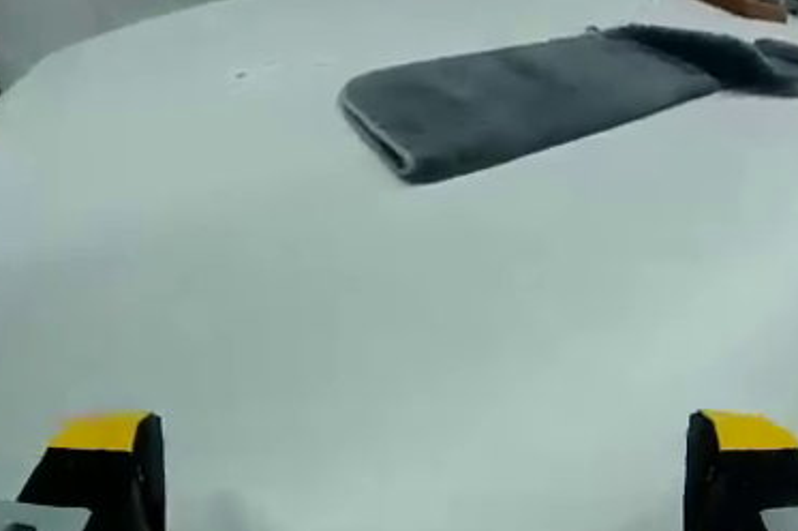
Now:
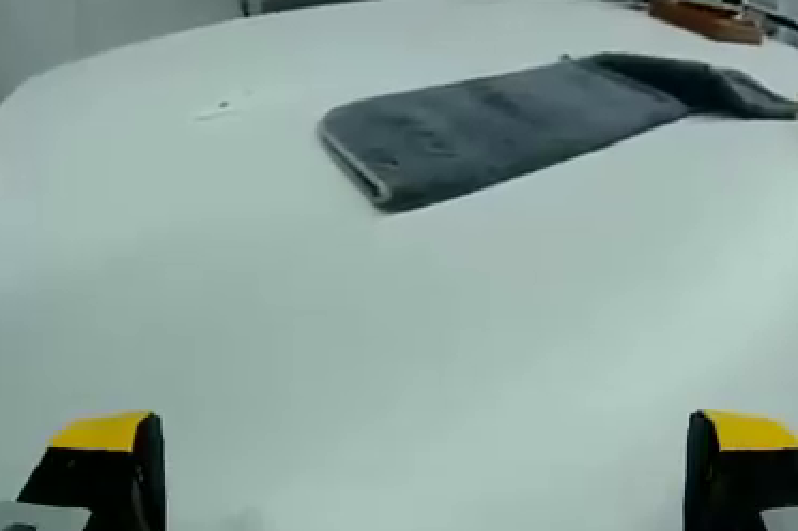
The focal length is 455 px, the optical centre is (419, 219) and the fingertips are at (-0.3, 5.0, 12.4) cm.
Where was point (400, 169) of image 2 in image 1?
[426, 138]
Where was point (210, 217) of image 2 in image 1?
[227, 190]
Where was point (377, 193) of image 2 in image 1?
[401, 164]
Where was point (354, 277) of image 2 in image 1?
[376, 252]
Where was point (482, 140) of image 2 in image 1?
[511, 109]
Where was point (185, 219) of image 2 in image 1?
[200, 193]
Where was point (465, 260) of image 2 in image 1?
[493, 234]
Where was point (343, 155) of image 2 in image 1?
[366, 124]
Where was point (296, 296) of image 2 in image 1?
[314, 273]
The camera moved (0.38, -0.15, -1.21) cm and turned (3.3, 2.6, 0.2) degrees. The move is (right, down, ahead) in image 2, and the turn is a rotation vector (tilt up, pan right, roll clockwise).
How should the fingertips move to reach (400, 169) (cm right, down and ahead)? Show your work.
Same point in image 1: (426, 138)
Lens distortion: small
With the camera's turn undone = (426, 138) rotated by (-3.3, -2.6, -0.2) degrees = (405, 165)
Disparity in x = 405 - 400 = 5 px, too small to triangulate
Depth ≈ 30.1 cm
Right of the camera = (x - centre x) * depth / focal length = (400 - 419) * 30.1 / 455 = -1.3 cm
Down from the camera = (y - centre y) * depth / focal length = (169 - 219) * 30.1 / 455 = -3.3 cm
Offset = (right, down, depth) - fingertips = (-1.3, -3.3, 30.1) - (-0.3, 5.0, 12.4) = (-1.0, -8.3, 17.7) cm
Would the fingertips close on that exact spot? no
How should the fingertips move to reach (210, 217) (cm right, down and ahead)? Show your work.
Same point in image 1: (227, 190)
Lens distortion: too large to triangulate
Depth ≈ 27.8 cm
Right of the camera ≈ -13.8 cm
Down from the camera ≈ -0.1 cm
Offset = (right, down, depth) - fingertips = (-13.8, -0.1, 27.8) - (-0.3, 5.0, 12.4) = (-13.5, -5.1, 15.4) cm
Would the fingertips close on that exact spot? no
